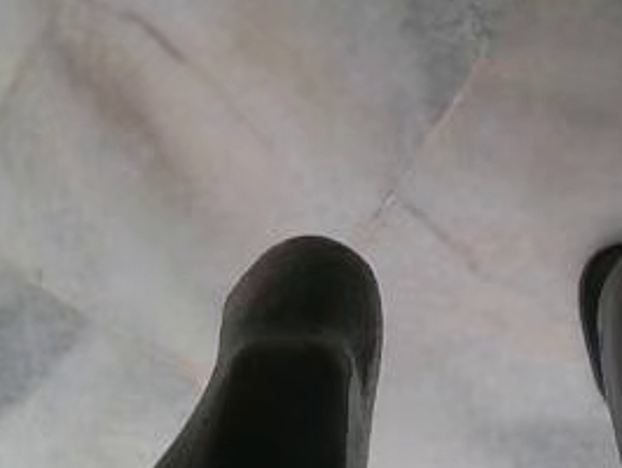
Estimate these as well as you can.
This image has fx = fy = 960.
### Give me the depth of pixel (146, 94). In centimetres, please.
62.6 centimetres.

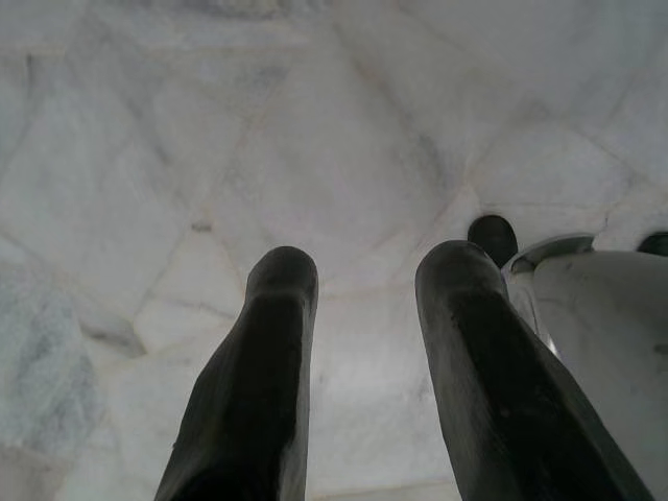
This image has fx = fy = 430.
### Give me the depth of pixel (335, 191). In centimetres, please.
57.6 centimetres.

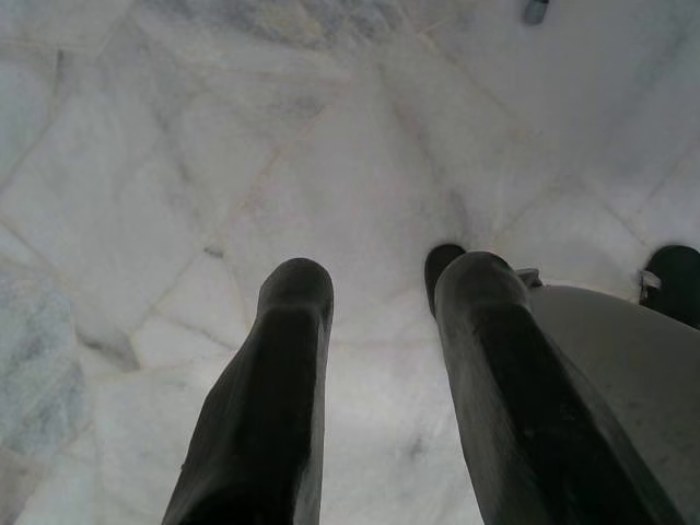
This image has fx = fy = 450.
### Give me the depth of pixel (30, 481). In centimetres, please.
68.6 centimetres.

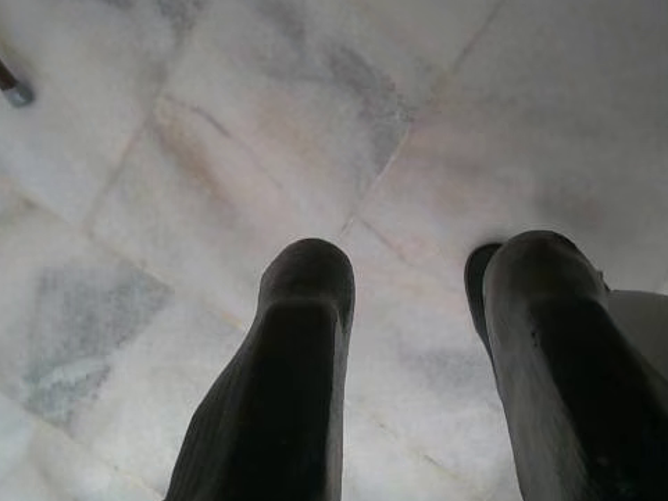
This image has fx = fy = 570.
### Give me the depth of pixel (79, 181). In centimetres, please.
65.2 centimetres.

